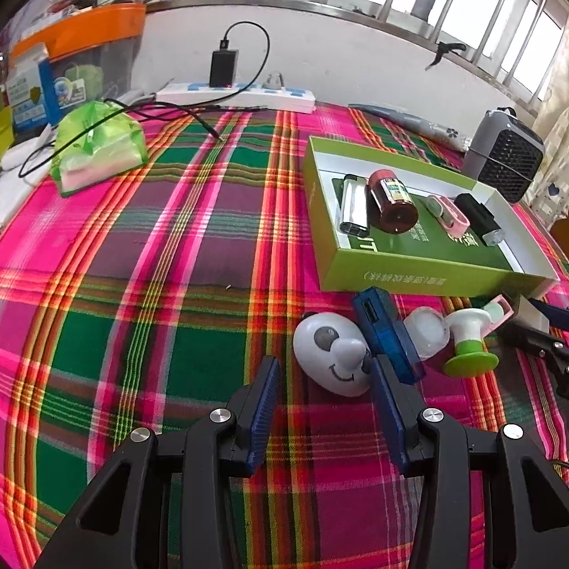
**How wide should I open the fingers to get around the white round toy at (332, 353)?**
I'd put it at 0.033 meters.

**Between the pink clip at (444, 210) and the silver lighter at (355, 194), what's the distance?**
That's roughly 0.092 meters.

